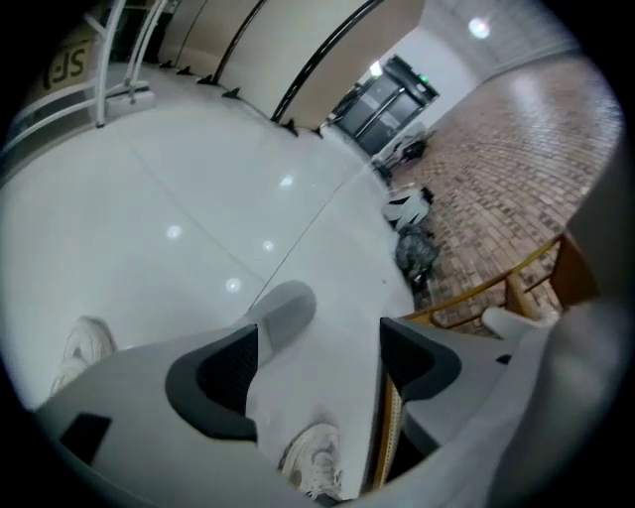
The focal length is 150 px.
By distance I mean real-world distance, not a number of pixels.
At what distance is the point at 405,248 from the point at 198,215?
1016 millimetres

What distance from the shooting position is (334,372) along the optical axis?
0.321 metres

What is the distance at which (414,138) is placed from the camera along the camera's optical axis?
7.385 ft

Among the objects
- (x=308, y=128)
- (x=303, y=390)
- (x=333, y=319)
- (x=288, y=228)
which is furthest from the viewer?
(x=308, y=128)

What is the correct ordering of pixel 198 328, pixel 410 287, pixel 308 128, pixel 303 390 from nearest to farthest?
pixel 198 328 < pixel 303 390 < pixel 410 287 < pixel 308 128

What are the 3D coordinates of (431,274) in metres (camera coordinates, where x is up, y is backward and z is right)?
(-0.155, -0.852, 0.741)

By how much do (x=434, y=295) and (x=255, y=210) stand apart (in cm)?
100.8

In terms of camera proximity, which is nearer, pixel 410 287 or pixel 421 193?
pixel 410 287

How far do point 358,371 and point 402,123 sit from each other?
234.73 inches

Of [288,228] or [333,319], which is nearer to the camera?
[333,319]

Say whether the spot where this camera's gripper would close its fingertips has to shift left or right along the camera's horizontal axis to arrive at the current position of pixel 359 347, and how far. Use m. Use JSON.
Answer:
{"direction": "right", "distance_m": 0.117}

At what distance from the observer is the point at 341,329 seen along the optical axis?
40.6 cm

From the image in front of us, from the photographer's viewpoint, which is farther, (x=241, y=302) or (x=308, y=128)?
(x=308, y=128)

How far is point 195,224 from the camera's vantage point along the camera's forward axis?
0.293 m

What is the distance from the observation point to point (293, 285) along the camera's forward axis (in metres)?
0.384

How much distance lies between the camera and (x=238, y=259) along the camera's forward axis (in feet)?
1.072

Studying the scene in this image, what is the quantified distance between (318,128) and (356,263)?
1.707 meters

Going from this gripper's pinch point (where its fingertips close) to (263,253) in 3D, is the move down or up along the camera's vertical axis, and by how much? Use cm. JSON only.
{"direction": "up", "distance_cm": 4.7}

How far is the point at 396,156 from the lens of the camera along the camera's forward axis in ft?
8.220

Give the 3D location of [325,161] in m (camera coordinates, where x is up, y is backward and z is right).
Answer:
(0.721, -1.095, 0.054)

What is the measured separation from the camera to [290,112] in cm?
86.4

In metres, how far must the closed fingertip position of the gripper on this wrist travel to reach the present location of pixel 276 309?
0.252

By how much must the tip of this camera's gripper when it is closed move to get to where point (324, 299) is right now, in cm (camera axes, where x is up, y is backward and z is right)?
(-8.8, -31.7, 0.9)

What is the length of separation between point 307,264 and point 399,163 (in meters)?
3.183

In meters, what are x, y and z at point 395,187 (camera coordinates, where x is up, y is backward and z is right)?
(1.169, -2.437, 1.387)

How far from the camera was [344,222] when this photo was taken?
2.419ft

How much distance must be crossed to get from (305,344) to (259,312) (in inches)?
5.26
